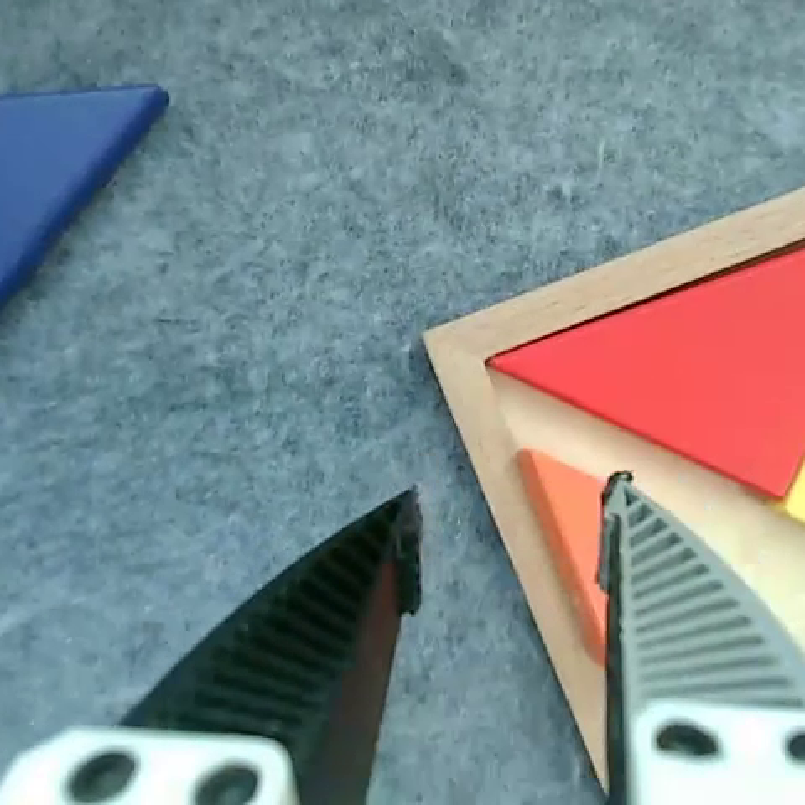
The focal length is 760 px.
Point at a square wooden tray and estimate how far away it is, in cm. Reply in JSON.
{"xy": [683, 252], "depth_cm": 15.8}
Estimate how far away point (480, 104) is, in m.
0.163
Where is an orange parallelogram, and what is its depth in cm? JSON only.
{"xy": [560, 512], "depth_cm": 15.6}
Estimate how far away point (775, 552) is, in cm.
16.7
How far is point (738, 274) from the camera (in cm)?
15.8
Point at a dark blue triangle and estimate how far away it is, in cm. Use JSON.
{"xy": [19, 168], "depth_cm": 14.8}
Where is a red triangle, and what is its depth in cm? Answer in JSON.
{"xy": [732, 361], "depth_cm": 15.8}
